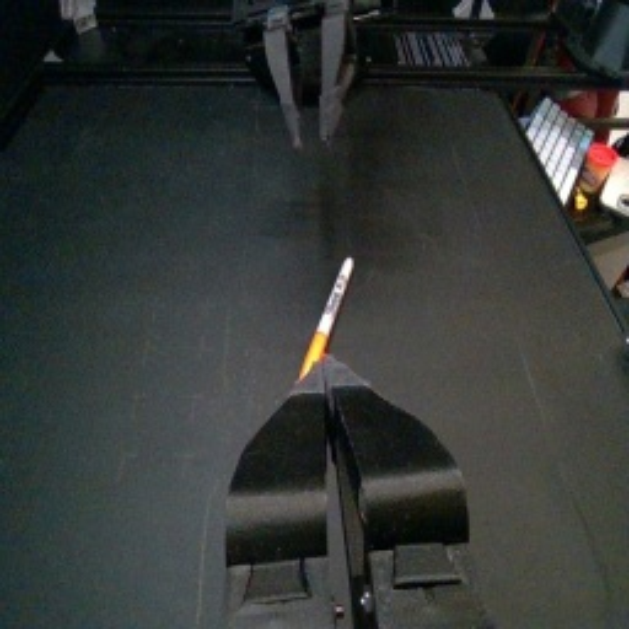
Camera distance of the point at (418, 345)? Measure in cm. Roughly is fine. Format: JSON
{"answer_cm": 33}

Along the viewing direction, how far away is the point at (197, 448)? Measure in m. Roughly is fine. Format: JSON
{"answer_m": 0.29}

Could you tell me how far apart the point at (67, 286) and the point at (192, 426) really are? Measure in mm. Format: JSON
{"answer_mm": 171}

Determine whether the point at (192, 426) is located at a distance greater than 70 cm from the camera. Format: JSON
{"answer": false}

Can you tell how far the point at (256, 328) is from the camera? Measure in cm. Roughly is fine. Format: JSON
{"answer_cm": 34}

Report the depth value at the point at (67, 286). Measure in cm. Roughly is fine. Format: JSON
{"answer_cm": 35}

